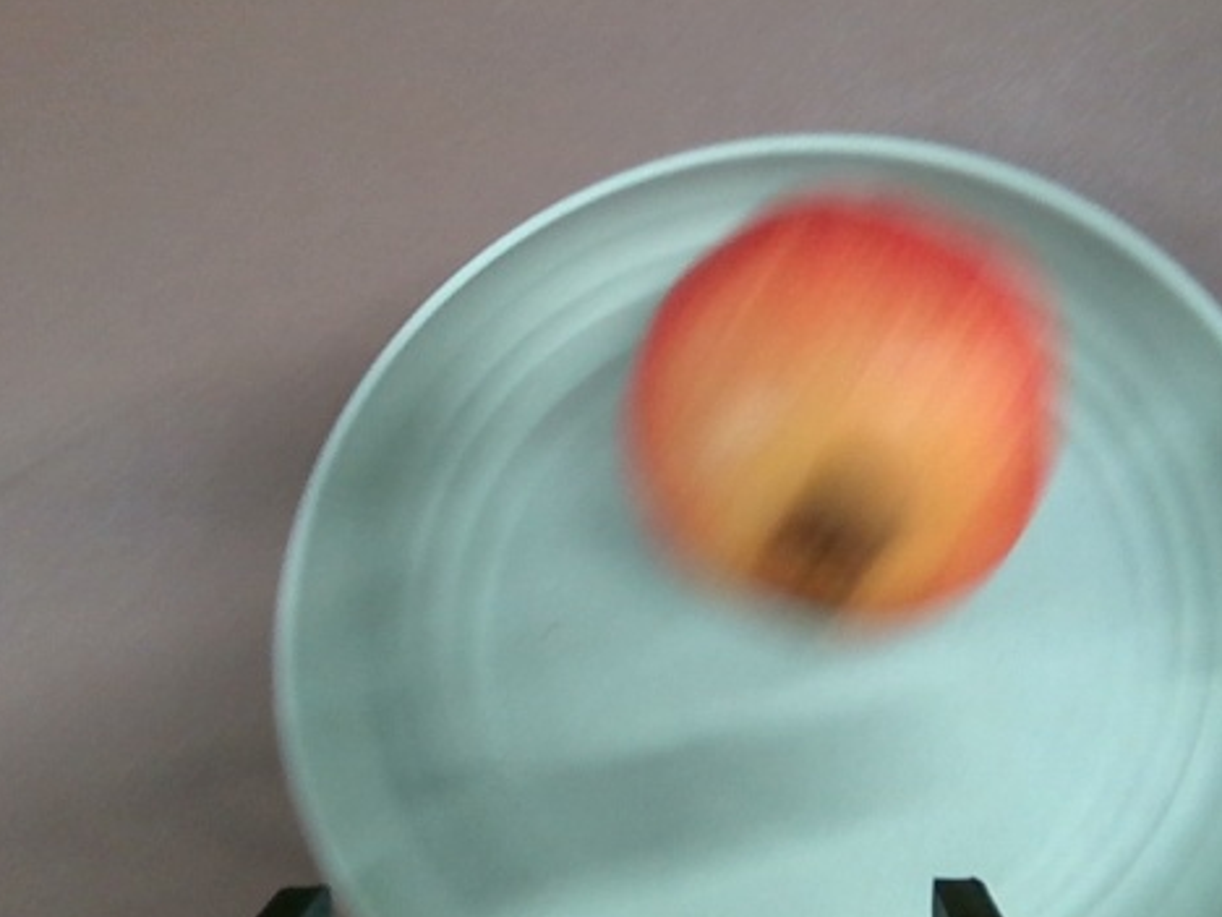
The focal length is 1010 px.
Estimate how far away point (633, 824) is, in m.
0.24
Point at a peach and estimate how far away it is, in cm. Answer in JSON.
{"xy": [842, 390], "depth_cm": 15.8}
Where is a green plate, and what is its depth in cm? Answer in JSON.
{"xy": [633, 816], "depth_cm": 24.4}
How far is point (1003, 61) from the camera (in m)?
0.22
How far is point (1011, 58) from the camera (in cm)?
21.6
